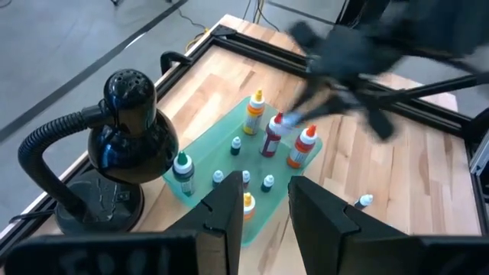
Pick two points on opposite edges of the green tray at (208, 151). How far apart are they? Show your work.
Physical span ~ 21.1 cm
Opposite edges: (202, 135), (285, 195)
Apparent span = sqrt((285 - 202)**2 + (195 - 135)**2) = 102 px
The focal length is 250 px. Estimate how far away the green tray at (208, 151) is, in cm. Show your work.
Depth = focal length * physical span / apparent span = 250 * 21.1 / 102 = 51.7 cm
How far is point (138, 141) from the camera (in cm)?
32.9
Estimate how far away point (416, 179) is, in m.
0.538
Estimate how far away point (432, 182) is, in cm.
53.7
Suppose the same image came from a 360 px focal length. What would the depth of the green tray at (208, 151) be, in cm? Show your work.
Depth = focal length * physical span / apparent span = 360 * 21.1 / 102 = 74.5 cm
